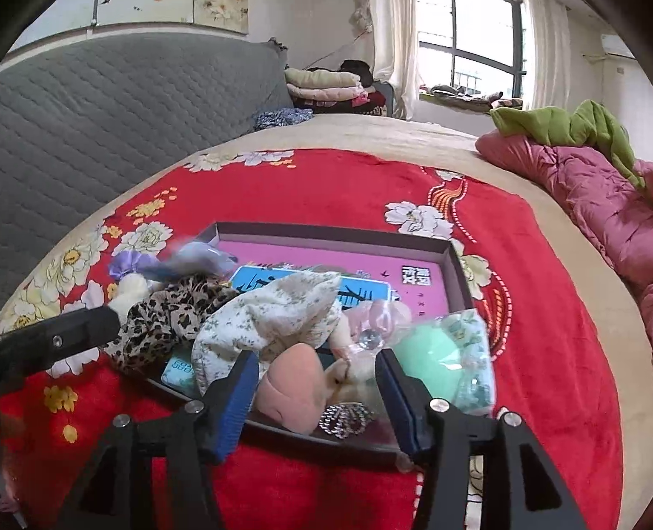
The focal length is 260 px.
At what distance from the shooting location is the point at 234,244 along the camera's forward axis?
0.327 m

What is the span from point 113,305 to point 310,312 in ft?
0.575

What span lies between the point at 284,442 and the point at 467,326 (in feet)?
0.445

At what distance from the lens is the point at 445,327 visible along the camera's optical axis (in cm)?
15.9

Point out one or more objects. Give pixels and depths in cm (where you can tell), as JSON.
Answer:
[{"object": "green blanket", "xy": [597, 130]}, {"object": "leopard-print cloth", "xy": [173, 318], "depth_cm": 13.9}, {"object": "floral white cloth", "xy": [270, 318], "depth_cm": 13.0}, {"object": "pink plush", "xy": [296, 386], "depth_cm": 12.2}, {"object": "grey quilted headboard", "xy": [109, 118]}]

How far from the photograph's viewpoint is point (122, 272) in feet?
0.617

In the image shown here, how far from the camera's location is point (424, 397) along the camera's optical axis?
0.257 ft

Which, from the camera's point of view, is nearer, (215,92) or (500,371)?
(500,371)

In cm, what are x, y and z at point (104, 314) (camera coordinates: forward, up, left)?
(9.3, -2.2, 11.0)

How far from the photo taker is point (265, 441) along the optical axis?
0.133 meters

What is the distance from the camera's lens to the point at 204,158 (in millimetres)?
609

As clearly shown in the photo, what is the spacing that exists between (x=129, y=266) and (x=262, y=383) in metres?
0.178

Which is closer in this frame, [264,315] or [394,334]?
[264,315]

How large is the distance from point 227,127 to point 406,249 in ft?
3.364

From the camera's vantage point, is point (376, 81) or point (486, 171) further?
point (376, 81)

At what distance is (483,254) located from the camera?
0.293 meters

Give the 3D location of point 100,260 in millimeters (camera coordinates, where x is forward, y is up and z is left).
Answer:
(281, 16, 335)

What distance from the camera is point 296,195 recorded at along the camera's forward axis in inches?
16.55
